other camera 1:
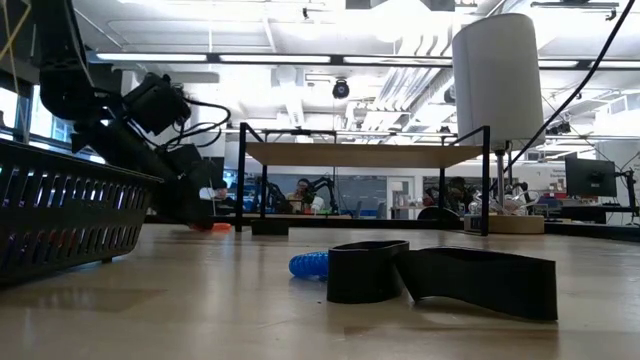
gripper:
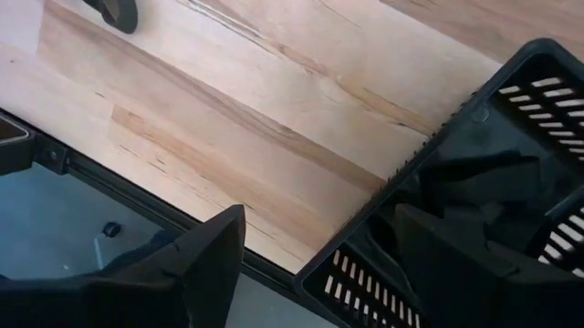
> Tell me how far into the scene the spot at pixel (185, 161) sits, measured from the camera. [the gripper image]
Roughly 21.2 centimeters.
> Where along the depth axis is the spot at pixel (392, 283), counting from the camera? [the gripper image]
Roughly 19.8 centimeters.
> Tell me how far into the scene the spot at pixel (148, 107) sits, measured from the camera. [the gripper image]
Roughly 20.6 centimeters.
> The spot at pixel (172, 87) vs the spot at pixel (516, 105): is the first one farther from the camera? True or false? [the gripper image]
True.
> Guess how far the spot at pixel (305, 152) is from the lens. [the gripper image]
Roughly 19.3 centimeters.
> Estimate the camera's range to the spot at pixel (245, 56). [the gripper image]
Roughly 18.5 centimeters.
